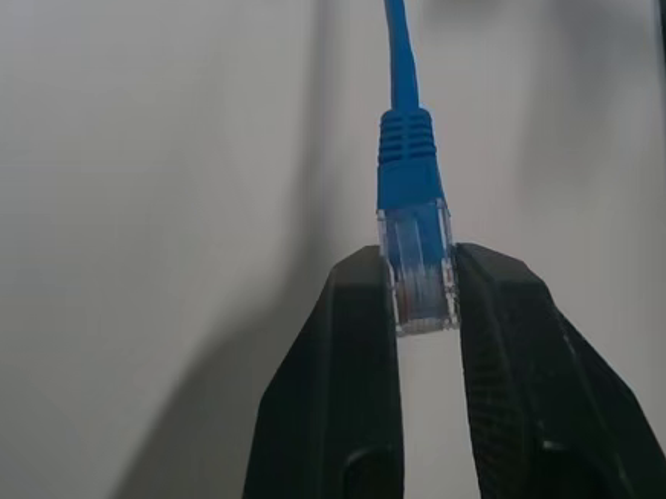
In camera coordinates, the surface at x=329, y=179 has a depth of 0.15 m.
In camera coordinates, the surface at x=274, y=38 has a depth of 0.17 m.
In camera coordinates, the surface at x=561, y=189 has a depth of 0.21 m.
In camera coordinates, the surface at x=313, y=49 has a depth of 0.17 m.
